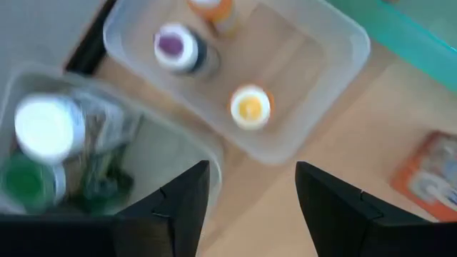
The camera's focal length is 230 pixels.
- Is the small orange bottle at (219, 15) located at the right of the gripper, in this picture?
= No
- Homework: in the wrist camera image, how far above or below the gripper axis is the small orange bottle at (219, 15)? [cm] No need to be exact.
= up by 8
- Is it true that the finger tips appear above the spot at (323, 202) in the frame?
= Yes
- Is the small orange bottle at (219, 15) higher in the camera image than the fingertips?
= Yes
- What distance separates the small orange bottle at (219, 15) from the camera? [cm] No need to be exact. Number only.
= 17
